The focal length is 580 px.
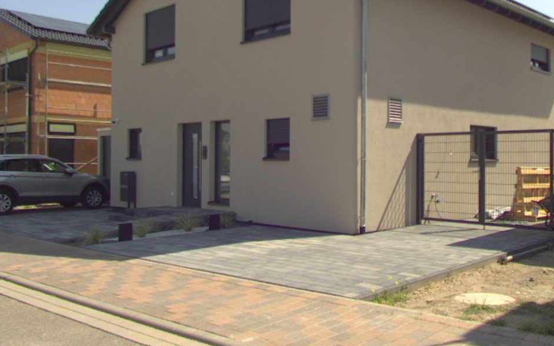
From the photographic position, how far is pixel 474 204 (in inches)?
549

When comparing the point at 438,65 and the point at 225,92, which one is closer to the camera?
the point at 438,65

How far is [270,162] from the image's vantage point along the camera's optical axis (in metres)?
12.6

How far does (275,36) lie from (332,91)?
205 centimetres

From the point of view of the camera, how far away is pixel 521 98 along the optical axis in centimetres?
1576

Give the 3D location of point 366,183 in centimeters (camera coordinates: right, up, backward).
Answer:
(169, -19, -1094)

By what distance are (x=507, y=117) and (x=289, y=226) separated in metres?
7.07

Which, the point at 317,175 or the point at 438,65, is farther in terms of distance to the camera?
the point at 438,65

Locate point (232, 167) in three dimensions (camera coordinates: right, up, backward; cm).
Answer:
(-100, 13, -1346)

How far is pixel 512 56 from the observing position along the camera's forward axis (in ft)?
50.2

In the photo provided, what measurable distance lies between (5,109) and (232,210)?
39.5 feet

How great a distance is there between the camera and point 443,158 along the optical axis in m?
13.0

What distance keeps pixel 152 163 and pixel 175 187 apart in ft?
4.16

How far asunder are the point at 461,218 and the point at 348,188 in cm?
408

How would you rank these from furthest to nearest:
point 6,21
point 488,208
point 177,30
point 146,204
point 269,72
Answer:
1. point 6,21
2. point 146,204
3. point 177,30
4. point 488,208
5. point 269,72

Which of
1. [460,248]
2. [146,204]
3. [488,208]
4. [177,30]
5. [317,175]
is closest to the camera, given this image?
[460,248]

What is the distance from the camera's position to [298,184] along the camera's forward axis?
11.9 metres

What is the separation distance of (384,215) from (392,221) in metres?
0.31

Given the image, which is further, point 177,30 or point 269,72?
point 177,30

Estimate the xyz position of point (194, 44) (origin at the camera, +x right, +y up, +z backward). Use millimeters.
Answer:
(-2062, 3117, -14578)

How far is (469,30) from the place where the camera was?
13771 mm

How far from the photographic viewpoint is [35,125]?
2201cm

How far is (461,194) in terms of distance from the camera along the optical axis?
1356cm
